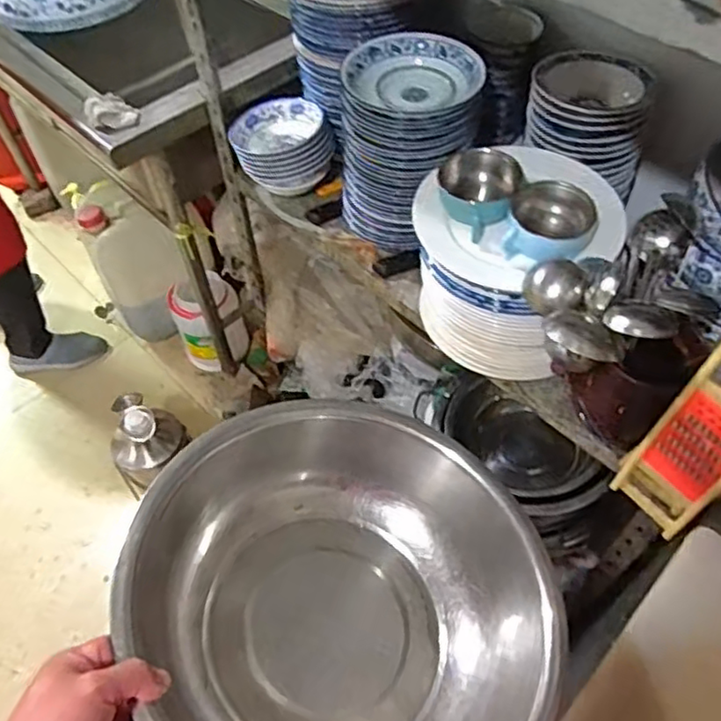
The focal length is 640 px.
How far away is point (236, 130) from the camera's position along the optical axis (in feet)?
3.91

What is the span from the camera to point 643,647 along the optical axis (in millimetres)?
628

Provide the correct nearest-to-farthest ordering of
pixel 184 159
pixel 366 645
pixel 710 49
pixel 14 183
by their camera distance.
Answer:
pixel 710 49 → pixel 366 645 → pixel 184 159 → pixel 14 183

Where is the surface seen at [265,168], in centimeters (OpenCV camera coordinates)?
(-17.6, -35.7, 118.2)

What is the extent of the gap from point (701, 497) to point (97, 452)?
153.1 cm

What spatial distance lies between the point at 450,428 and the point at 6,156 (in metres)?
2.09

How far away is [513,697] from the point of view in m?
0.54

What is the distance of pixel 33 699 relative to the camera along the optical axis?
0.39 metres

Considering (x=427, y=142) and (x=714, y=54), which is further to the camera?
(x=427, y=142)

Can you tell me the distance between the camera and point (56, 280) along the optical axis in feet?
7.53

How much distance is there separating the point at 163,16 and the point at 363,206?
3.762 ft

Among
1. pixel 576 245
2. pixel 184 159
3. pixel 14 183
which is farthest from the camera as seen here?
pixel 14 183

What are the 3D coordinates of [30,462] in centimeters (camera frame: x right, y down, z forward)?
(-91.6, 28.2, 176.2)

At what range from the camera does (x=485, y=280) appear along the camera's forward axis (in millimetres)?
875

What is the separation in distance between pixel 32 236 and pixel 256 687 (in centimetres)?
220.3

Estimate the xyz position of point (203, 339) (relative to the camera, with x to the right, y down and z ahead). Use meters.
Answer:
(-0.444, -0.058, 1.798)

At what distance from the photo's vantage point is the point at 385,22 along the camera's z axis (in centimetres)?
106.1

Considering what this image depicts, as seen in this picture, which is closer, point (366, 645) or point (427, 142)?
point (366, 645)

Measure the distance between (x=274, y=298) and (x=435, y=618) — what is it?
1.08 m

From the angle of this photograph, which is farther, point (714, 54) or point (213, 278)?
point (213, 278)

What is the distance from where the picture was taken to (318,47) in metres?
1.11

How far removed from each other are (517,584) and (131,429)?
39.36 inches

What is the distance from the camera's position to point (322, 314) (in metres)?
1.56
